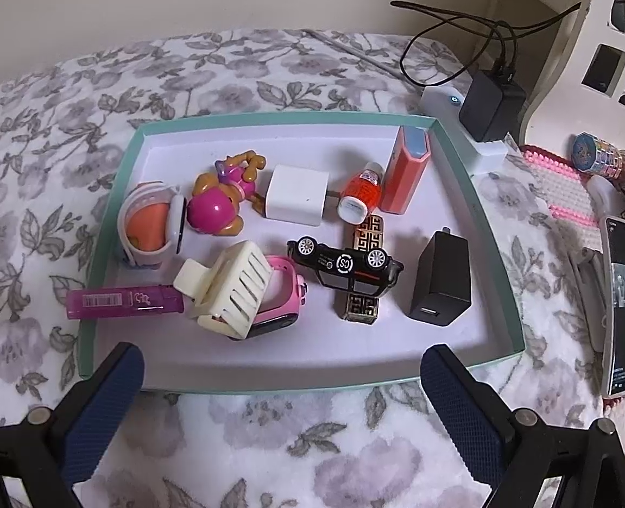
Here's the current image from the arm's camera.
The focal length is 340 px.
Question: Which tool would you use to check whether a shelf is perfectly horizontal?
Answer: A spirit level

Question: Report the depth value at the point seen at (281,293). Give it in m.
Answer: ~0.228 m

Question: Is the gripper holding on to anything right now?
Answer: No, nothing

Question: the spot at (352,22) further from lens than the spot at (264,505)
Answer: yes

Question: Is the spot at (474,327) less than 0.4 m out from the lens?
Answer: yes

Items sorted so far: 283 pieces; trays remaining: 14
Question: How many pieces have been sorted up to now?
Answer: So far, 283 pieces have been sorted.

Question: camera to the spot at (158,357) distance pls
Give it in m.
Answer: ~0.199 m

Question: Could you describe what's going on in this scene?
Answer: A shallow white tray with a pale green rim sits on a floral cloth, holding a jumble of small things such as an upturned black toy car, a small red bottle and a patterned gold band. Two dark gripper fingers reach in from the bottom of the view. Black cables, a power adapter and a phone lie off to the right.

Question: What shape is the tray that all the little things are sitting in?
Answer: Rectangular with rounded corners

